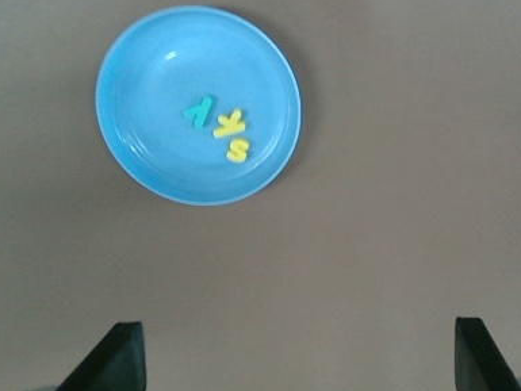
<question>How far are you from the blue plate located at column 198, row 91? Measure from the fingertips. I need it in m.</question>
<answer>0.391 m</answer>
